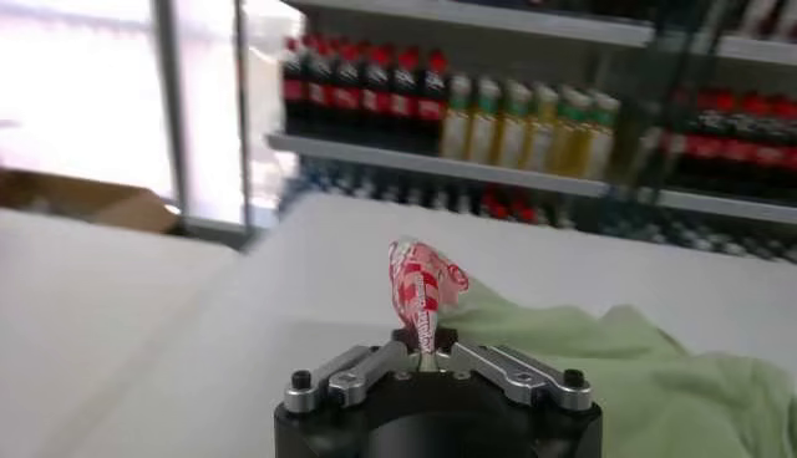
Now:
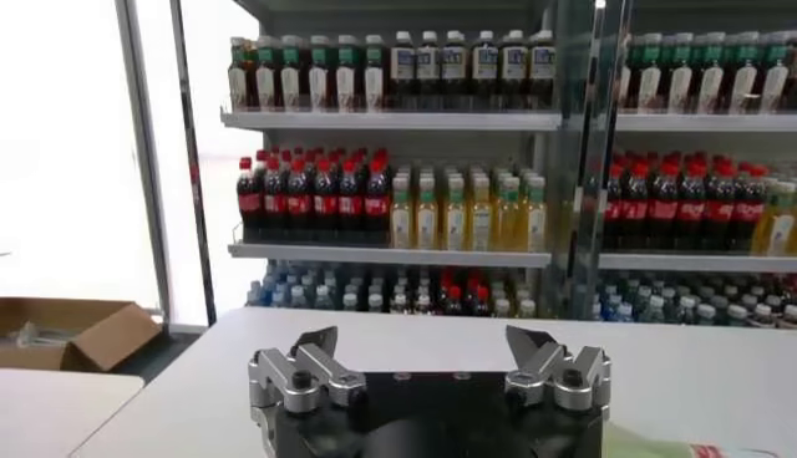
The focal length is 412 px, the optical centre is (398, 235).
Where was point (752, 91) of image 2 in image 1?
out of view
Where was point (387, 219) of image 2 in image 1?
[441, 126]
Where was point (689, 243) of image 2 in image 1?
[752, 189]
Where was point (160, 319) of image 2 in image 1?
[174, 209]
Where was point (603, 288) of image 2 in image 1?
[647, 226]
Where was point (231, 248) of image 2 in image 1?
[267, 138]
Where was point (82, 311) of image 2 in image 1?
[95, 193]
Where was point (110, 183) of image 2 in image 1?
[124, 57]
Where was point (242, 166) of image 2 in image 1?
[288, 47]
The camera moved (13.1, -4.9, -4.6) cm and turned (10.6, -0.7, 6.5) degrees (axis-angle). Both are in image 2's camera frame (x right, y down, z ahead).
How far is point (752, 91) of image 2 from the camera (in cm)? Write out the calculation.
Match in image 1: out of view, so can't triangulate
Depth by eye ≈ 101.9 cm
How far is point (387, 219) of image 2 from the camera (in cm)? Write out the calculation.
Match in image 1: (441, 126)
Lens distortion: small
Without the rotation = (441, 126) rotated by (-10.6, 0.7, -6.5) degrees = (437, 200)
Disparity in x = 437 − 387 = 50 px
Pixels from centre = 437 − 398 = 39 px
Depth = (focal length × move right − pixels from centre × move ahead) / disparity = (412 × 13.1 − 39 × (-4.6)) / 50 = (5397.2 − (-179.4)) / 50 = 5576.6 / 50 = 111.5 cm
